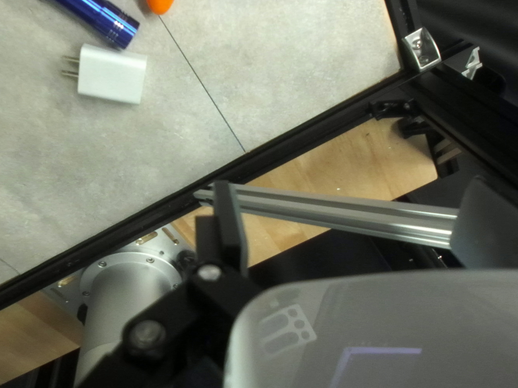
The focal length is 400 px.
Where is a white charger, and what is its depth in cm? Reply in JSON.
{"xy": [111, 69], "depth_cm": 32.2}
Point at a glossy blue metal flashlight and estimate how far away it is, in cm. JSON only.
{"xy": [92, 6], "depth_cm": 30.1}
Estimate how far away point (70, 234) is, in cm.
44.8
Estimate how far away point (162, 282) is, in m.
0.481
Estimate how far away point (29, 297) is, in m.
0.498
